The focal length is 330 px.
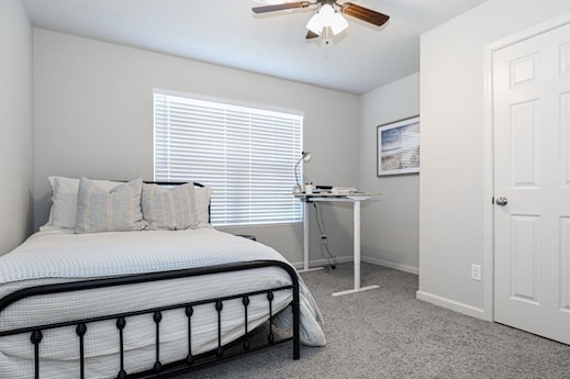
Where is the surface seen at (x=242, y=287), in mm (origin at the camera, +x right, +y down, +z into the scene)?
(-214, 501, 1690)

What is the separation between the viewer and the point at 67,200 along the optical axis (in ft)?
8.71

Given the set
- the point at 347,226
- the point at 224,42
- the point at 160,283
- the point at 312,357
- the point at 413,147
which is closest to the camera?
the point at 160,283

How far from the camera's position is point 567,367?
5.40 feet

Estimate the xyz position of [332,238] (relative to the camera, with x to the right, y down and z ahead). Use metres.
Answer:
(0.66, 0.68, 4.44)

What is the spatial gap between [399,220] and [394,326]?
6.49 ft

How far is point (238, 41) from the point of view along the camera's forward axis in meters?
3.12

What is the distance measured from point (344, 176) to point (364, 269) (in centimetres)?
131

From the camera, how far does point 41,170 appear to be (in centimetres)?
302

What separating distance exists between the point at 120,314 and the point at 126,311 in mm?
27

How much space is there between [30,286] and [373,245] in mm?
3851

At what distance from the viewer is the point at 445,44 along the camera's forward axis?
2.69 m

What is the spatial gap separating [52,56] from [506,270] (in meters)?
4.12

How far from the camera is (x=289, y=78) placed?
13.4 feet

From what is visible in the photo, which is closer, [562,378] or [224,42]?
[562,378]

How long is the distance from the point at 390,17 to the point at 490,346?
2.51 m

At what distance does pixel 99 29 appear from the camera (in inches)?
117

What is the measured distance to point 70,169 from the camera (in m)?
3.08

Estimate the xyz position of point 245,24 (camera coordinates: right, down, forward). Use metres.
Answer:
(-0.33, -1.41, 2.83)

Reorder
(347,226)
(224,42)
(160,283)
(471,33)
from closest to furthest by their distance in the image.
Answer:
(160,283) → (471,33) → (224,42) → (347,226)

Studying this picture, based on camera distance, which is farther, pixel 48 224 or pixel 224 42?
pixel 224 42

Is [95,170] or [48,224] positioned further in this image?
[95,170]

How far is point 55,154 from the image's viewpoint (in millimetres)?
3051
